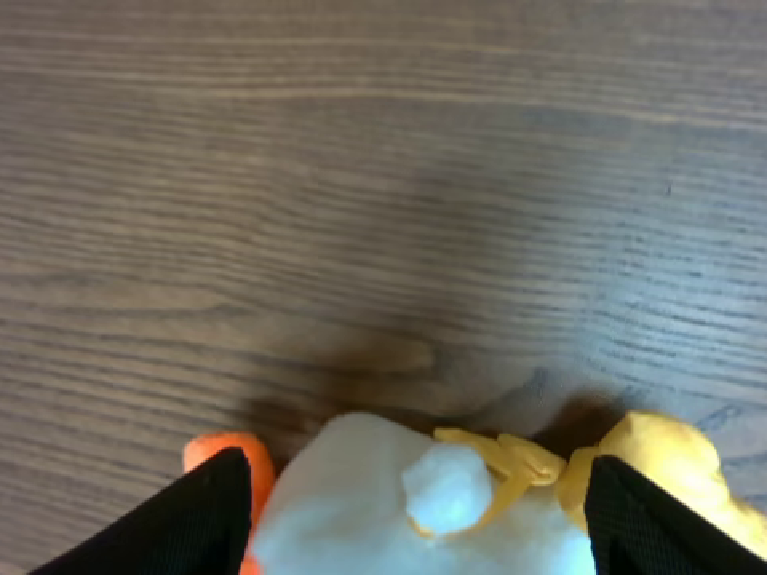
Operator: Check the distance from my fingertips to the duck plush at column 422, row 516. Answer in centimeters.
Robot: 3.5
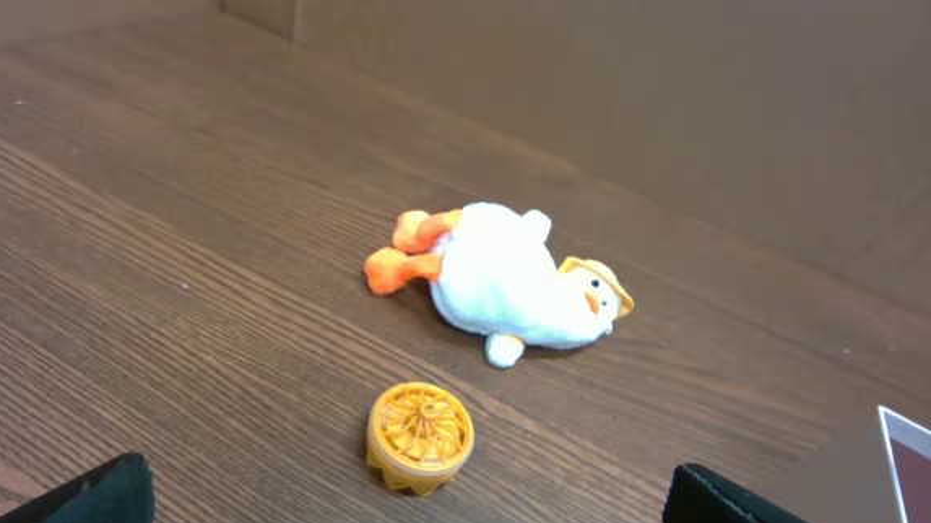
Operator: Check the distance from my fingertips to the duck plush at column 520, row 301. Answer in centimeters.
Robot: 22.6
